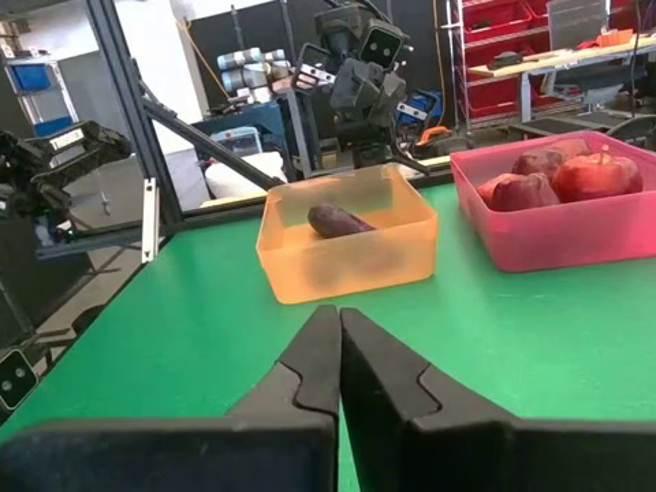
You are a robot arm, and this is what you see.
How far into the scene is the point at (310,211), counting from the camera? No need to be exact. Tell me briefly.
The point at (310,211) lies at roughly 63 centimetres from the camera.

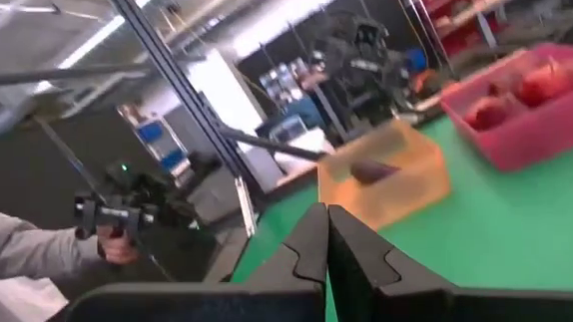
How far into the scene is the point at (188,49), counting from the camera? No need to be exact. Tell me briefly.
The point at (188,49) lies at roughly 422 centimetres from the camera.

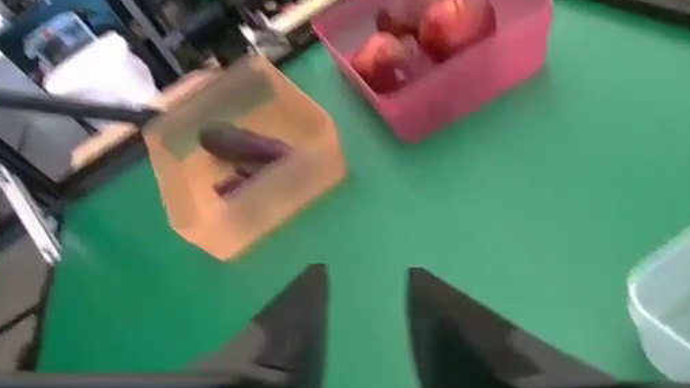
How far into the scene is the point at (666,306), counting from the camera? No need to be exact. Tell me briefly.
The point at (666,306) lies at roughly 27 centimetres from the camera.

